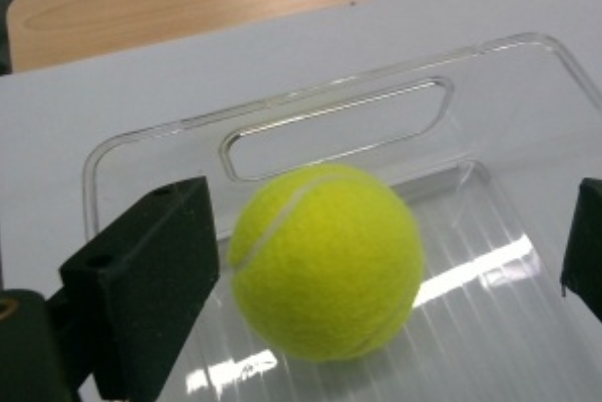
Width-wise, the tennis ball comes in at 61 mm.
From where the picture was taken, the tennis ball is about 127 mm away.
